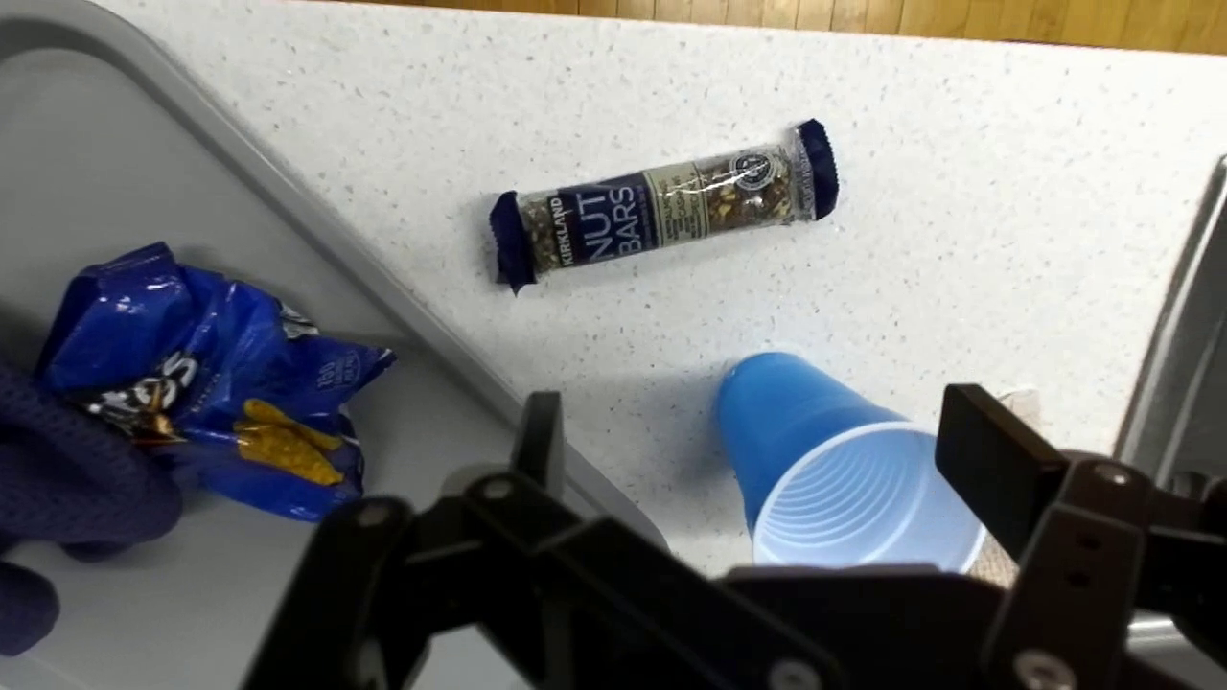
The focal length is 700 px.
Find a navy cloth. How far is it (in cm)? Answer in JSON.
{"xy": [91, 499], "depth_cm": 26.4}
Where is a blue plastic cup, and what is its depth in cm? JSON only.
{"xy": [854, 504], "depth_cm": 30.8}
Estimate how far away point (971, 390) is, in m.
0.15
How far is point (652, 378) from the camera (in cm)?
35.7
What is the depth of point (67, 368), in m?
0.26
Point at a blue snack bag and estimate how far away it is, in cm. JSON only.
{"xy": [180, 356], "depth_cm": 26.8}
